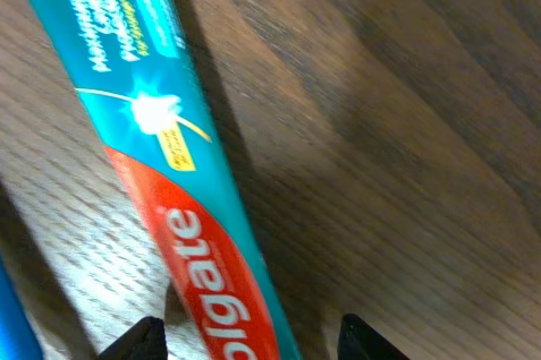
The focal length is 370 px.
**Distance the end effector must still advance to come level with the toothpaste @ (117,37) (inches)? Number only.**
0.6

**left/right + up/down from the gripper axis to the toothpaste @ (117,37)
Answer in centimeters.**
left: 2.6, up: 7.0

